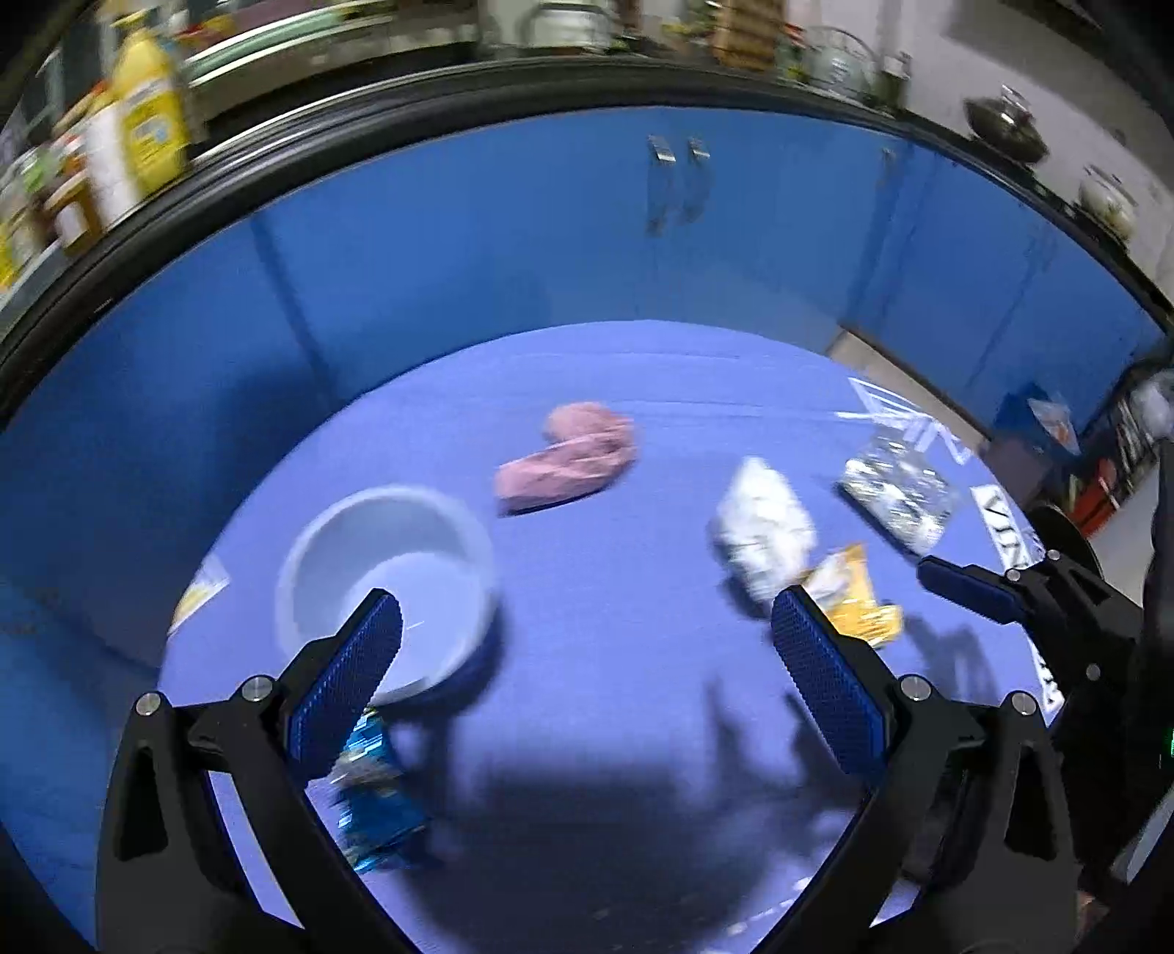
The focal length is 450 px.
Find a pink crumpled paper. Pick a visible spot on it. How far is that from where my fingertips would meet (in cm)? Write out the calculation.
Where the fingertips would meet: pixel (585, 590), depth ≈ 13.1 cm
Pink crumpled paper: pixel (565, 458), depth ≈ 21.8 cm
Forward = object depth − fingertip depth = 21.8 − 13.1 = 8.7 cm
Right of the fingertips ≈ -1.0 cm
Down from the fingertips ≈ -4.1 cm
Distance = √(forward² + right² + down²) = √(8.7² + (-1.0)² + (-4.1)²) = 9.7 cm
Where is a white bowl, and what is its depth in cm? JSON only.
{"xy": [293, 579], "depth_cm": 14.5}
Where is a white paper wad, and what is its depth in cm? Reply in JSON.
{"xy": [763, 525], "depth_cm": 19.2}
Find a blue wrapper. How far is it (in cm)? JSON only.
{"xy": [374, 792], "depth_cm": 12.9}
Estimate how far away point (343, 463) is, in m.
0.243
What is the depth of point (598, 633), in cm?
18.8
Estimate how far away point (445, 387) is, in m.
0.282
